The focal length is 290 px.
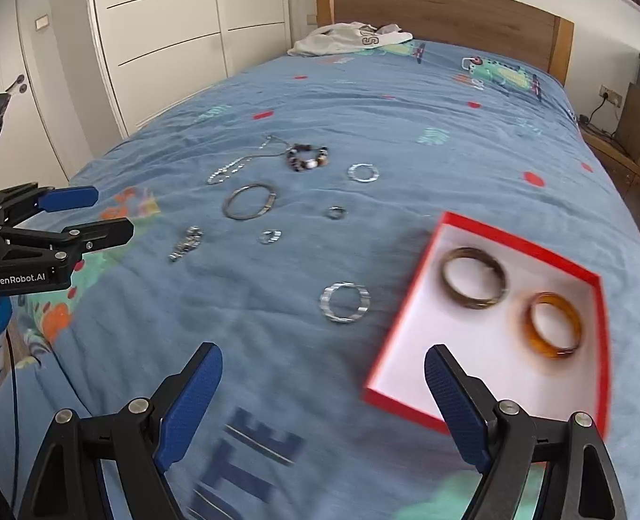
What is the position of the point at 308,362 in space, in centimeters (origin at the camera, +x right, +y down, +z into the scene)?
(-0.9, 8.1, 22.2)

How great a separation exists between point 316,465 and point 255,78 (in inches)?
43.27

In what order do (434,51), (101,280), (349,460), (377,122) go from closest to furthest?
(349,460)
(101,280)
(377,122)
(434,51)

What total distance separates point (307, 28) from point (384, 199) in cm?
202.6

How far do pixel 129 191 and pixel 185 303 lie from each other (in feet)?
1.010

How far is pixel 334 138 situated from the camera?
46.1cm

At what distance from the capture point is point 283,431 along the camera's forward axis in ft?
0.615

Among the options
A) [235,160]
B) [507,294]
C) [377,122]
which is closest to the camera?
[507,294]

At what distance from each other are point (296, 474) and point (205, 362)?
0.137 metres

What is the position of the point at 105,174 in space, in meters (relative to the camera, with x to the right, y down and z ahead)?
(-0.509, -0.208, 0.533)

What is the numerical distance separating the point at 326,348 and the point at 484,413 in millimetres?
172

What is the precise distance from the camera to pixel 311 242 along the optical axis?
12.01 inches

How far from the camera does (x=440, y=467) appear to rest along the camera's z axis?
0.511 feet

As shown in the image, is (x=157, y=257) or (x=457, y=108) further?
(x=457, y=108)

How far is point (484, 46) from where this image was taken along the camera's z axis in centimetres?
109.8

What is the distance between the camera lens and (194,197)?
385 mm

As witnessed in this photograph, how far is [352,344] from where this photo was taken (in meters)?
0.228

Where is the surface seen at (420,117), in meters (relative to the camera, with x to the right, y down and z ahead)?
(0.213, -0.307, 0.545)

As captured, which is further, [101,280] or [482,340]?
[101,280]

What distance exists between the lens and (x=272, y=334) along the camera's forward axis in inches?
9.50

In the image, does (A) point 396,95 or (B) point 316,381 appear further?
(A) point 396,95

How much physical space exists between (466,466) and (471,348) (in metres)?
0.102

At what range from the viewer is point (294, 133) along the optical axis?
482 mm
